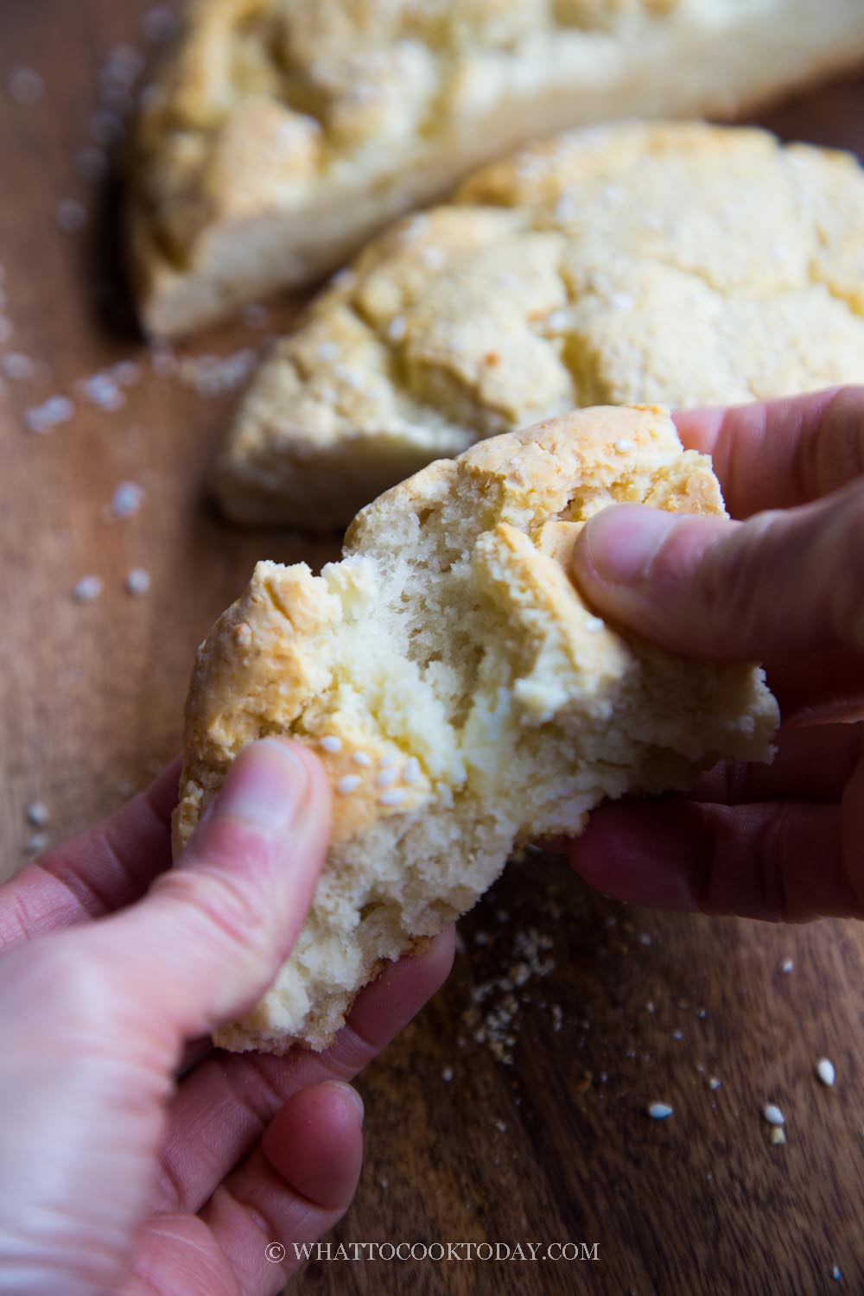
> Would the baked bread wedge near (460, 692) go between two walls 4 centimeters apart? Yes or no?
no
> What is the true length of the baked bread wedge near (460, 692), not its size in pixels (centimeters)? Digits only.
10.8
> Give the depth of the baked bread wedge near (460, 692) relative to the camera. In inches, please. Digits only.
8.6
